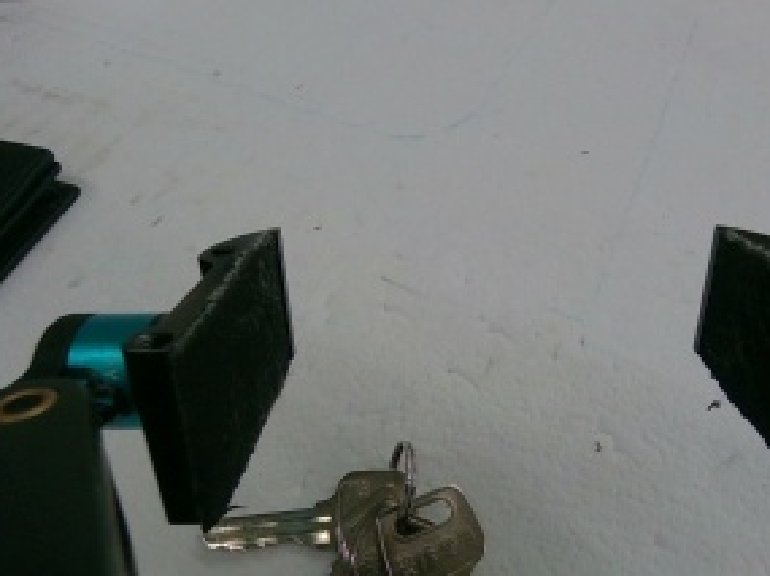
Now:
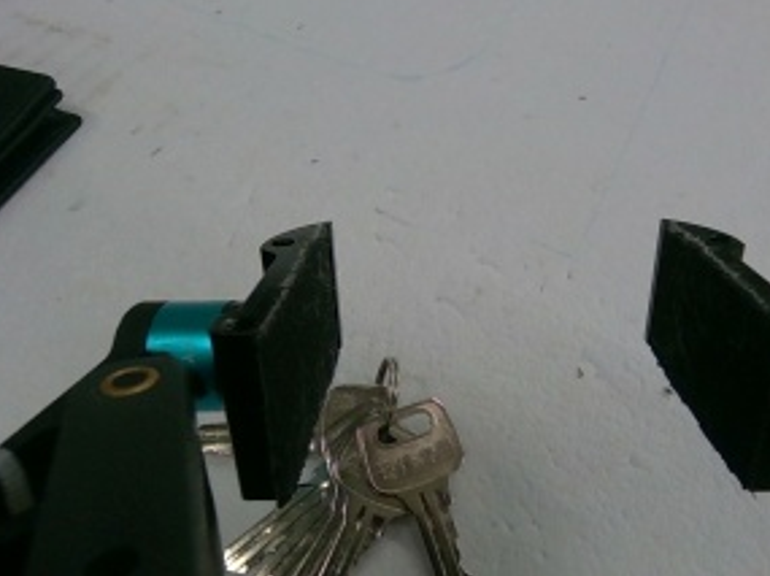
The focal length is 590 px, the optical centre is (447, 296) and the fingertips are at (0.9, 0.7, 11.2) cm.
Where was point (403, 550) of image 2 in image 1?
out of view
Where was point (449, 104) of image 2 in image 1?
[452, 163]
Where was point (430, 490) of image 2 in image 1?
out of view
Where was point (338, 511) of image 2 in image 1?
out of view
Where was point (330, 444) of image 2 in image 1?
[347, 536]
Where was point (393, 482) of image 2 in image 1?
out of view
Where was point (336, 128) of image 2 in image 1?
[338, 192]
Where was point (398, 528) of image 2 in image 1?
out of view
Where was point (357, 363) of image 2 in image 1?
[371, 445]
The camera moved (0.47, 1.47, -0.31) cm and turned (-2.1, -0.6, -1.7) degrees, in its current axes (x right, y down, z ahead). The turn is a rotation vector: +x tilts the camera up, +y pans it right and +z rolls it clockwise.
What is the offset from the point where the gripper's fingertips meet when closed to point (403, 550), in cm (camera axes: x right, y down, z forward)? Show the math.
Same point in image 1: out of view, so can't triangulate
Estimated depth ≈ 13.6 cm
Right of the camera = (x - centre x) × depth / focal length = (403 - 447) × 13.6 / 590 = -1.0 cm
Down from the camera = (y - centre y) × depth / focal length = (550 - 296) × 13.6 / 590 = 5.9 cm
From the fingertips = (right, down, depth) - fingertips = (-1.0, 5.9, 13.6) - (0.9, 0.7, 11.2) = (-1.9, 5.2, 2.4) cm
Would the fingertips close on that exact spot? no
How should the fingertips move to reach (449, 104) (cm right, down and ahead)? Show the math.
Same point in image 1: (452, 163)
Lens distortion: small
Without the rotation = (452, 163) rotated by (2.1, 0.6, 1.7) degrees = (463, 140)
Shift in y = 140 - 104 = 36 px
Pixels from centre = 140 - 296 = -156 px
Depth = (focal length × move down - pixels from centre × move ahead) / shift = (590 × 1.47 - (-156) × (-0.31)) / 36 = (867.3 - 48.36) / 36 = 818.94 / 36 = 22.7 cm
Right of the camera = (x - centre x) × depth / focal length = (449 - 447) × 22.7 / 590 = 0.1 cm
Down from the camera = (y - centre y) × depth / focal length = (104 - 296) × 22.7 / 590 = -7.4 cm
From the fingertips = (right, down, depth) - fingertips = (0.1, -7.4, 22.7) - (0.9, 0.7, 11.2) = (-0.8, -8.1, 11.5) cm
Would the fingertips close on that exact spot? no
